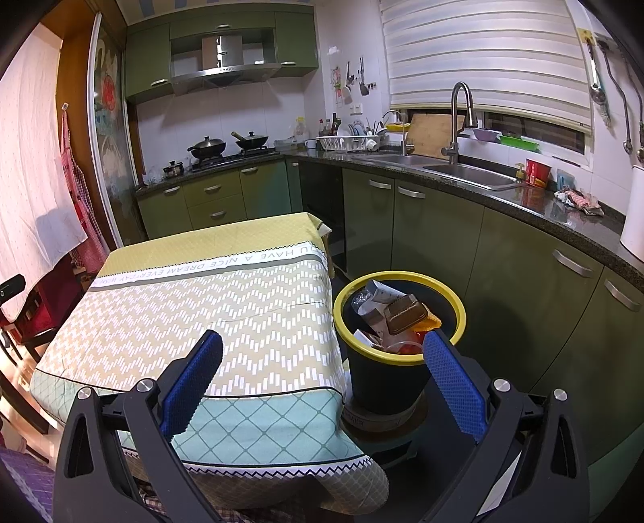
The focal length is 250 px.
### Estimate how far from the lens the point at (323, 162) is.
55.2 inches

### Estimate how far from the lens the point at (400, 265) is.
41.7 inches

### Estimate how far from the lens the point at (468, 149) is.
41.3 inches

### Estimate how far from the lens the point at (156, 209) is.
64.0 inches

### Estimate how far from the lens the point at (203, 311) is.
14.5 inches

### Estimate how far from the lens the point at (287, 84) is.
81.8 inches

